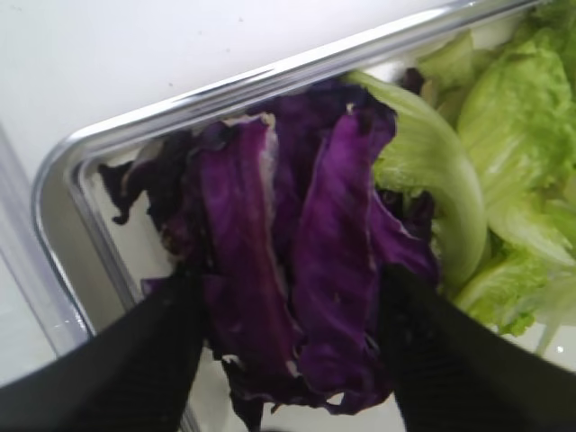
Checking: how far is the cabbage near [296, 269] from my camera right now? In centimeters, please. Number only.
14.7
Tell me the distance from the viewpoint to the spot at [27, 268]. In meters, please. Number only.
0.172
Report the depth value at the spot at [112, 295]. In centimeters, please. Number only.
17.3
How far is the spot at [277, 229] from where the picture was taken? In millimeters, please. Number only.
145
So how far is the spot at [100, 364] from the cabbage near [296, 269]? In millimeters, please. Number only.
82
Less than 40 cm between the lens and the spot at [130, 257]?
Yep.
